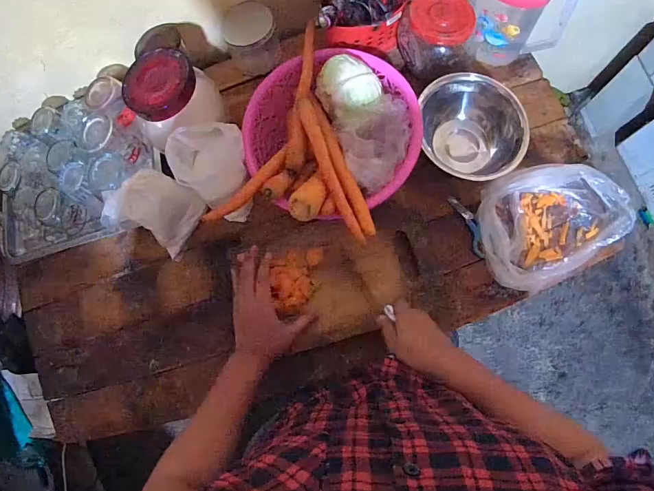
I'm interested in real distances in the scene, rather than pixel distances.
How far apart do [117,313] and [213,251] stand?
213 millimetres

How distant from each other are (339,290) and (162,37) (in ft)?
1.623

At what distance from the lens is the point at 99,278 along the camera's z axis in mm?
680

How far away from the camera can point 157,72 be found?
50.2 centimetres

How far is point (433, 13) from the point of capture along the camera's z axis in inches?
22.02

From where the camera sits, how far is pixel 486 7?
54.2 centimetres

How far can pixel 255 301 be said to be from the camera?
575 millimetres

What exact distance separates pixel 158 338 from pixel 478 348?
3.455 ft

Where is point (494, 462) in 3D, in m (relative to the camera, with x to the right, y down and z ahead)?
(0.107, 0.147, 0.240)

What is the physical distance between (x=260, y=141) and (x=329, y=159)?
4.78 inches

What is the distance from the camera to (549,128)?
0.655 m

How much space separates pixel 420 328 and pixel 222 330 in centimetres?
31.2

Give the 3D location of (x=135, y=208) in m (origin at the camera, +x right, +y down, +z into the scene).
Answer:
(-0.257, -0.045, 0.526)

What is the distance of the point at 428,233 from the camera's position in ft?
2.085

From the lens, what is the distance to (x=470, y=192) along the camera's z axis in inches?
25.61

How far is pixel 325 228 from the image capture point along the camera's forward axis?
0.653 meters

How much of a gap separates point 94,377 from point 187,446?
34.5 cm

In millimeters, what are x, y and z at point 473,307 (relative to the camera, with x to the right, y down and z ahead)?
(220, 97, 614)
